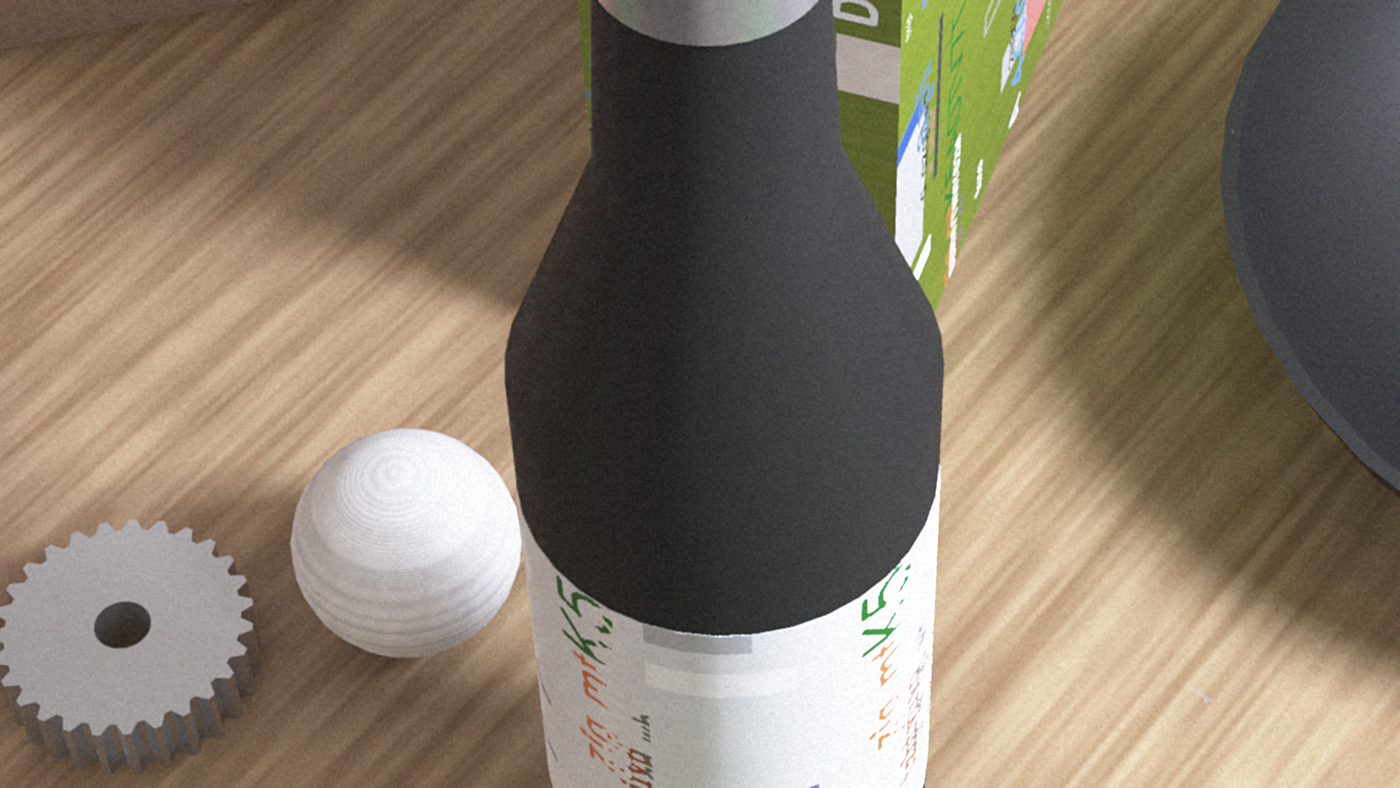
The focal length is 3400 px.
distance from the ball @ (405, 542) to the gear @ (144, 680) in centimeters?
5.3
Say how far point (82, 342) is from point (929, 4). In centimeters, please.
18.4
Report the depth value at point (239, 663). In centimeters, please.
58.8
